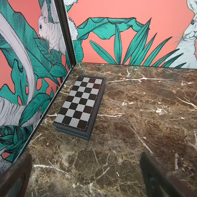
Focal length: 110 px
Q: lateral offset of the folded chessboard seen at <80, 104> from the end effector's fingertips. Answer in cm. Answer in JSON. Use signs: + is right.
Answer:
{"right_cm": -1.1}
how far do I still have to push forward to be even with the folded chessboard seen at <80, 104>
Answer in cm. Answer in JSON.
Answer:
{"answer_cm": 28.2}
